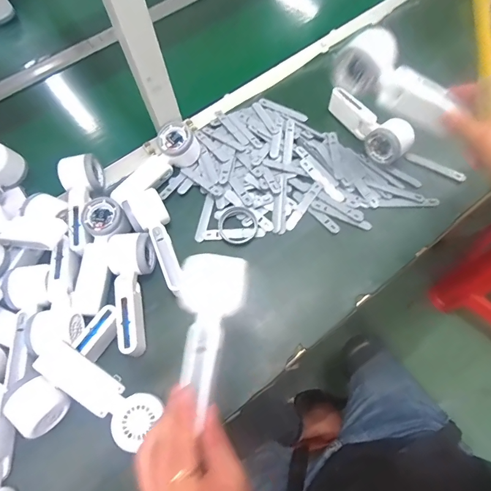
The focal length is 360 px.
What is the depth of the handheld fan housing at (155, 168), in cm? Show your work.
Edges: (186, 124), (121, 204)
Real size ≈ 16.4 cm
Size in pixels = √((186 - 121)² + (204 - 124)²) = 103 px
Depth = focal length · real size / size in pixels = 360 · 16.4 / 103 = 57.3 cm
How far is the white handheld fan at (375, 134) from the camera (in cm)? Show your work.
Edges: (328, 106), (411, 147)
Real size ≈ 15.3 cm
Size in pixels = √((411 - 328)² + (147 - 106)²) = 93 px
Depth = focal length · real size / size in pixels = 360 · 15.3 / 93 = 59.2 cm
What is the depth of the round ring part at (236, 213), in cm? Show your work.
Edges: (217, 225), (258, 225)
Real size ≈ 6.2 cm
Size in pixels = 258 - 217 = 41 px
Depth = focal length · real size / size in pixels = 360 · 6.2 / 41 = 54.4 cm
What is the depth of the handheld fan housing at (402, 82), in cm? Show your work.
Edges: (341, 49), (460, 108)
Real size ≈ 15.5 cm
Size in pixels = √((460 - 341)² + (108 - 49)²) = 133 px
Depth = focal length · real size / size in pixels = 360 · 15.5 / 133 = 42.0 cm
